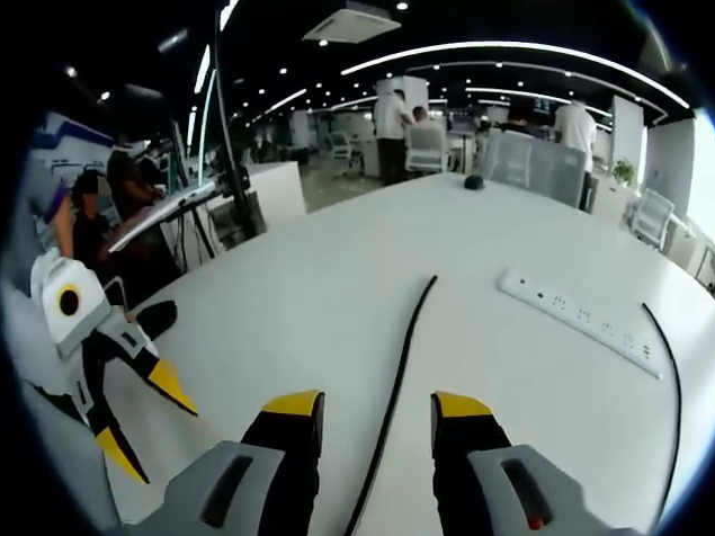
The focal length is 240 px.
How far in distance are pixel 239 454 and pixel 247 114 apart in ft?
19.37

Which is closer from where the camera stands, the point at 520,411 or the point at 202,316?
the point at 520,411

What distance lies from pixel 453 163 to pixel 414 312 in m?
3.23

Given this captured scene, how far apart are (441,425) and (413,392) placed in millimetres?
123

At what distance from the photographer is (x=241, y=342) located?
0.25 metres

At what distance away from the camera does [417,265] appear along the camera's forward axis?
339mm

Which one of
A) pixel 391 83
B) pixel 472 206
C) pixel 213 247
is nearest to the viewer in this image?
pixel 472 206

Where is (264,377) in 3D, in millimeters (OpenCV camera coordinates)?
(-93, 107, 206)

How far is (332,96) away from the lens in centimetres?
441.0

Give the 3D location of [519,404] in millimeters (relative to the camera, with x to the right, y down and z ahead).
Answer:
(137, 115, 144)

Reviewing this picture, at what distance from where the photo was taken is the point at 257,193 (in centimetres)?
164.6

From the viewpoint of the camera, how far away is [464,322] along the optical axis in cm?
23.6

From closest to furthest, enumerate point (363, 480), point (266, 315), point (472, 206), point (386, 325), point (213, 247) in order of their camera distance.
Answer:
point (363, 480)
point (386, 325)
point (266, 315)
point (472, 206)
point (213, 247)

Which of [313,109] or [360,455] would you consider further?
[313,109]

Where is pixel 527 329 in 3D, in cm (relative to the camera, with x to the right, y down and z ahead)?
(18.8, 6.6, 21.0)

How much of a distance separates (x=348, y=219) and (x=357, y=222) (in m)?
0.03

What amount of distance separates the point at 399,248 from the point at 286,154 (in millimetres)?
5308

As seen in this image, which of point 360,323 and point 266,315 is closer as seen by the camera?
point 360,323

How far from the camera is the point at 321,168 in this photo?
466.7cm

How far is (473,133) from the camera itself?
2.77m

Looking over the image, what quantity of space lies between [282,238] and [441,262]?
317mm

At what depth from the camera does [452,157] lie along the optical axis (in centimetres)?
280.1

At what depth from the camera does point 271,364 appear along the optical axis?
0.722 feet
